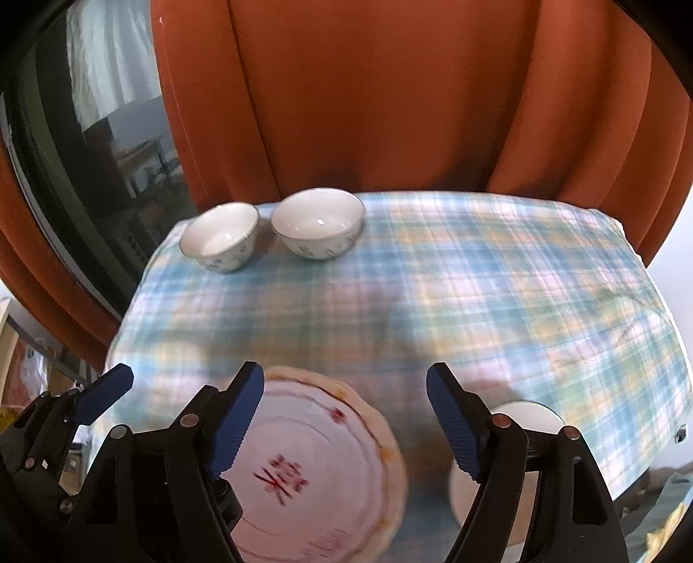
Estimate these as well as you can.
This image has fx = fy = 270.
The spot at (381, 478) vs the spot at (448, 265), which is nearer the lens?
the spot at (381, 478)
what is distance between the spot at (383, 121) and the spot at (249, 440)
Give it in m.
0.479 meters
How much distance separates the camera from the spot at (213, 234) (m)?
0.379 meters
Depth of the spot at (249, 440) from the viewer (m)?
0.209 meters
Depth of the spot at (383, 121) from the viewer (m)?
0.374 meters
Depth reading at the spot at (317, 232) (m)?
0.392 meters
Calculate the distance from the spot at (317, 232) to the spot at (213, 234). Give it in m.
0.166 meters
